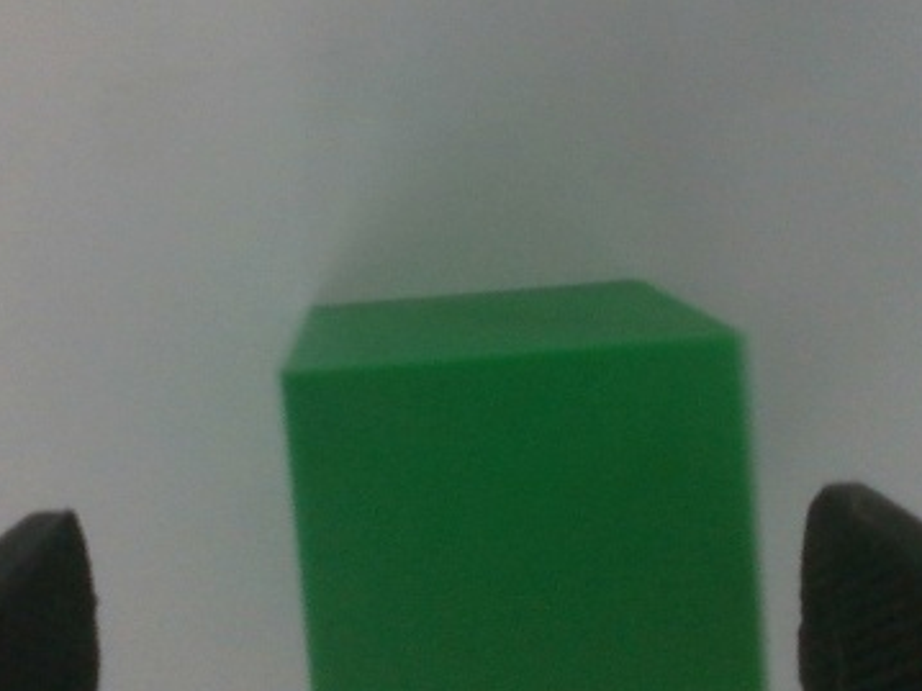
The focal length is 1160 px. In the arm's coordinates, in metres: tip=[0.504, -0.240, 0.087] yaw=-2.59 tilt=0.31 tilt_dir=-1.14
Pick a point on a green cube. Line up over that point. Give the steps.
Green cube: at (514, 419)
Going straight down, the gripper lands at: (460, 537)
Gap right in the image ~ 0.007 m
Gap up in the image ~ 0.013 m
Image right, in the arm's axes = (cos(yaw), sin(yaw)) = (cos(-2.59), sin(-2.59)) = (-0.852, -0.524)
Image up, in the arm's axes = (-sin(yaw), cos(yaw)) = (0.524, -0.852)
Move = gap right * image right + gap up * image up = 0.007 * (-0.852, -0.524) + 0.013 * (0.524, -0.852) = (0.001, -0.015) m
Target = tip + move = (0.504, -0.240) + (0.001, -0.015) = (0.505, -0.255) m
Distance to move = sqrt(0.001**2 + (-0.015)**2) = 0.015 m
Already lined up (within 0.02 m)? 0.015 < 0.02, so yes
